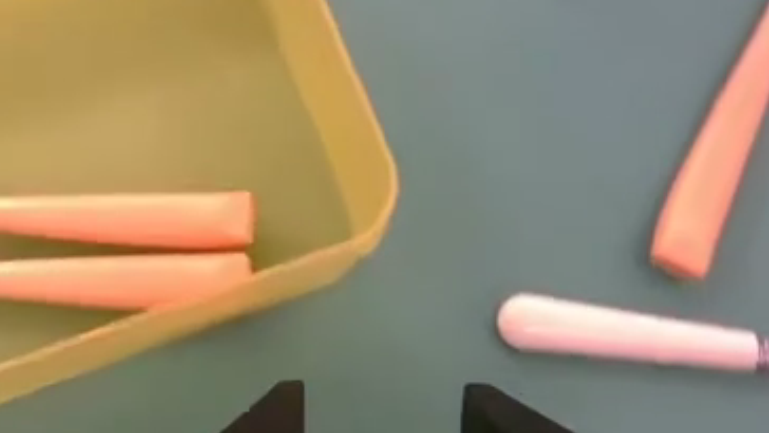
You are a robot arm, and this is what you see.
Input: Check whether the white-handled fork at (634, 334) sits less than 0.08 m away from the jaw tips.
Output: no
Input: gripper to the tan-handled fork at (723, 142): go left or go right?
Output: Right, I think.
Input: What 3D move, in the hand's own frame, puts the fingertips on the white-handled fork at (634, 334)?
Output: You'd move 93 mm to the right, 36 mm down and 112 mm forward.
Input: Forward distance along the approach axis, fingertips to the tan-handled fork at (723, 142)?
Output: The tan-handled fork at (723, 142): 145 mm.
